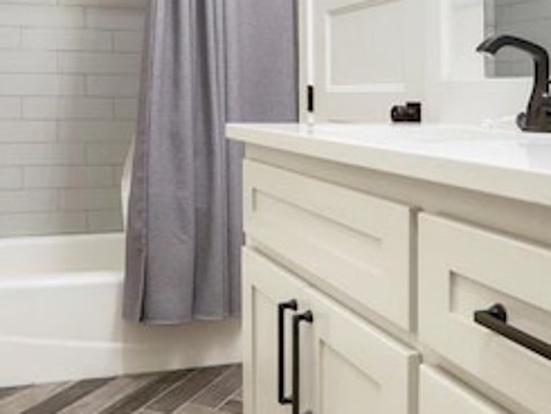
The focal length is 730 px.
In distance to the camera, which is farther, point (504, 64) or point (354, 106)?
point (354, 106)

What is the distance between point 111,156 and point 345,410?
2.28 metres

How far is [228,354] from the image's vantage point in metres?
2.65

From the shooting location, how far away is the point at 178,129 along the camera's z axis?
2.45 m

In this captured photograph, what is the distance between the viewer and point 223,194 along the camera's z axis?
2489 millimetres

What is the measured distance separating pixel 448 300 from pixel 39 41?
2601 millimetres

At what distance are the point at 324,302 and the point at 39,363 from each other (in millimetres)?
1640

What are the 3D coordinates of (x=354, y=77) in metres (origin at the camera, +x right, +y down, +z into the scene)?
(0.23, -0.38, 2.11)

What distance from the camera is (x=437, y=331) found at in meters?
0.82

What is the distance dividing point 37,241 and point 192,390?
98cm

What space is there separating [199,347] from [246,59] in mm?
1016

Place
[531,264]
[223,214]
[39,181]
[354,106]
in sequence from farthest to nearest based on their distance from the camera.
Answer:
1. [39,181]
2. [223,214]
3. [354,106]
4. [531,264]

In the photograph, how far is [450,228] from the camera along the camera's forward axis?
0.78 meters

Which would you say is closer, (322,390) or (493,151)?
(493,151)

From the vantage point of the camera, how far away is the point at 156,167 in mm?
2442

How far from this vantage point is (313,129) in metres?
1.34

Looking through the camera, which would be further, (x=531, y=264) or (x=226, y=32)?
(x=226, y=32)

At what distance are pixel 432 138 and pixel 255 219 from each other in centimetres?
36

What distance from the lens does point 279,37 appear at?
97.8 inches

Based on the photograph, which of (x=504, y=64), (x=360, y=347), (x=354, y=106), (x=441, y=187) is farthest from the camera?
(x=354, y=106)

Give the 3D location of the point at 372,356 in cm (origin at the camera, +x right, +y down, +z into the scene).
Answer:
(12, 18, 95)

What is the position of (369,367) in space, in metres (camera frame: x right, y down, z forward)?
(0.12, 0.20, 0.95)

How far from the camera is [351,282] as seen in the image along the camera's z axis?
1002 mm
